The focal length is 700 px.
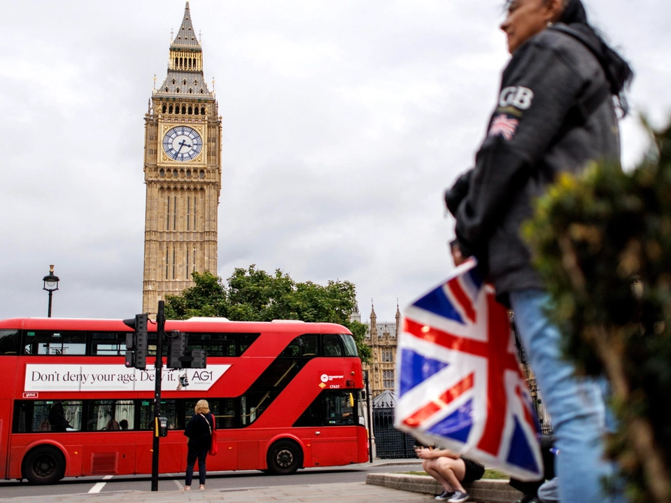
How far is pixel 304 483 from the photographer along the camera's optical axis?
487 inches

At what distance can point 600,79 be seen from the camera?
212 cm

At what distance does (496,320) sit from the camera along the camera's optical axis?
217 centimetres

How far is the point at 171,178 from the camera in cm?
7399

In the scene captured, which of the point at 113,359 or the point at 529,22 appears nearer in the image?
the point at 529,22

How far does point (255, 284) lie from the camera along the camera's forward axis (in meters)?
44.9

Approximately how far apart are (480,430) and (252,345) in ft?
47.8

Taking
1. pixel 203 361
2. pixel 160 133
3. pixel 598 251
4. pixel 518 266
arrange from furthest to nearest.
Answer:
1. pixel 160 133
2. pixel 203 361
3. pixel 518 266
4. pixel 598 251

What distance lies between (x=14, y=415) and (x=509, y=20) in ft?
48.7

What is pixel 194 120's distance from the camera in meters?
74.3

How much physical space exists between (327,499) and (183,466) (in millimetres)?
9832

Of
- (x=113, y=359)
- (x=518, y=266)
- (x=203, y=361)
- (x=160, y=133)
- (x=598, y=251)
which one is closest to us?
(x=598, y=251)

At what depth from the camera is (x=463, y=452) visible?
194 cm

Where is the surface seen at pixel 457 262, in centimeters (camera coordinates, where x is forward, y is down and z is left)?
(232, 4, -40)

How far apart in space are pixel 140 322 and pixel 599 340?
11192 mm

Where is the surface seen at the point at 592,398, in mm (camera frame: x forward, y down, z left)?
(1816, 375, -654)

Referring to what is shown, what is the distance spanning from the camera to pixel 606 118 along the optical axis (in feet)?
6.94

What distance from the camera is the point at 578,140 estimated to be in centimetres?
204

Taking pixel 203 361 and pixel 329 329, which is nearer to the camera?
pixel 203 361

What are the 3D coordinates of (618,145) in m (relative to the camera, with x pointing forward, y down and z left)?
(2.21, -0.33, -0.87)

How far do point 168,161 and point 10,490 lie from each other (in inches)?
2498

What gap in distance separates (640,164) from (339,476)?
14.5 m

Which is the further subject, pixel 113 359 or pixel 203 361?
pixel 113 359
